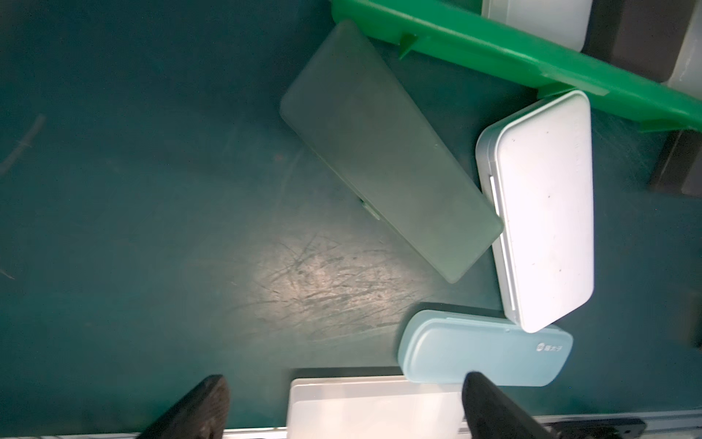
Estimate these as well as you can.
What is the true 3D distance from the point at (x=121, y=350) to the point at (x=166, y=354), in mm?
32
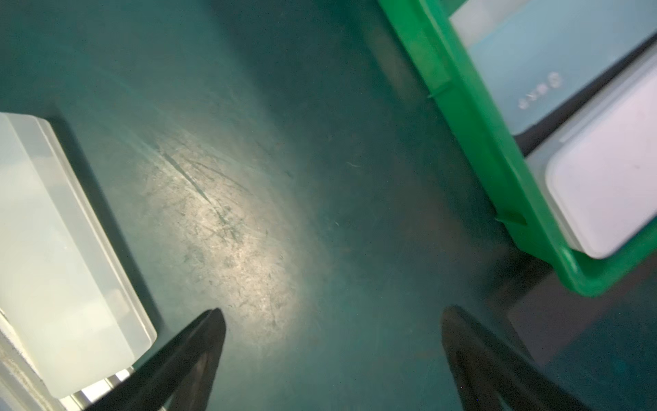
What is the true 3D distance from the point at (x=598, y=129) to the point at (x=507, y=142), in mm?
76
